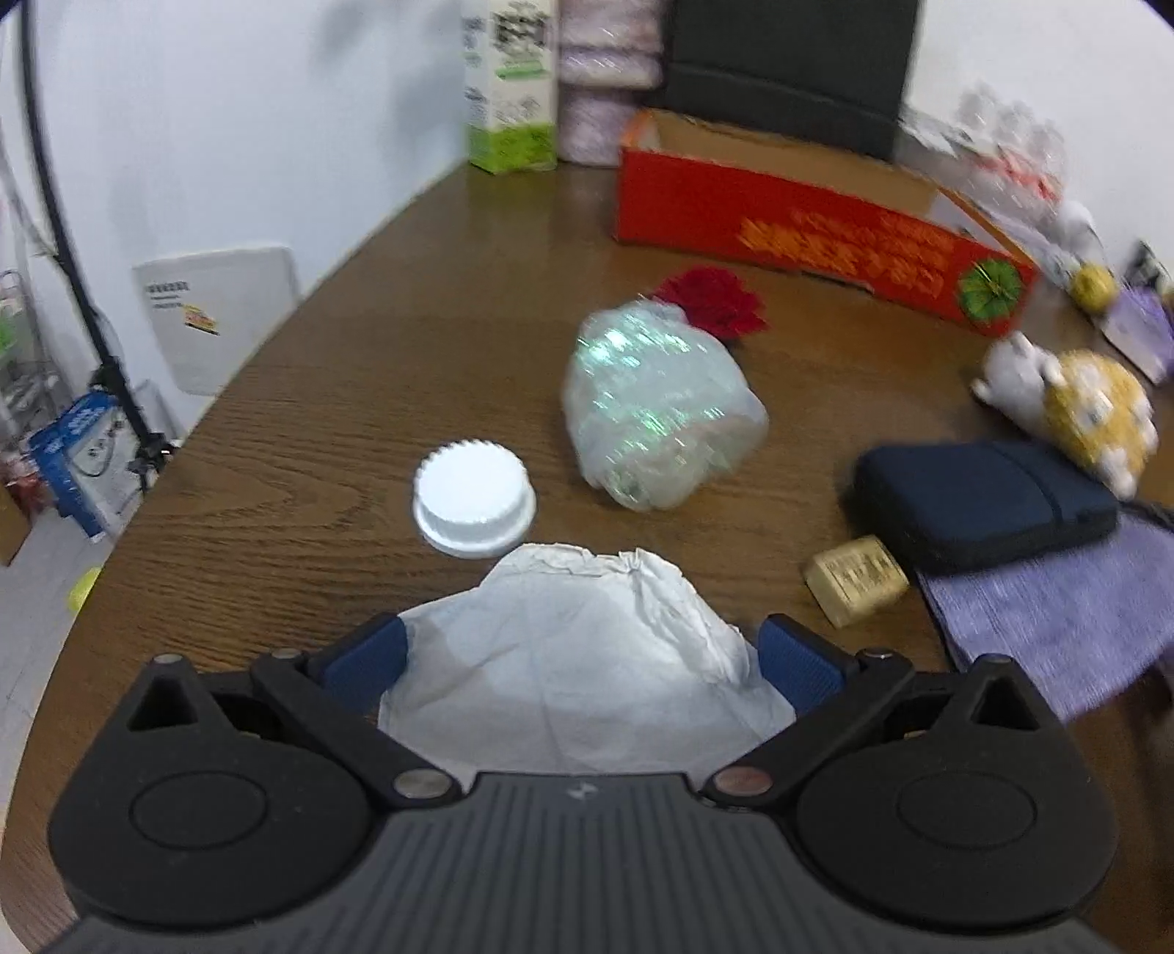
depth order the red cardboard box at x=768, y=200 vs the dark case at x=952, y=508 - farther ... the red cardboard box
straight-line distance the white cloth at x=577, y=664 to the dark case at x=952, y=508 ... 137 mm
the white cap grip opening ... 40 mm
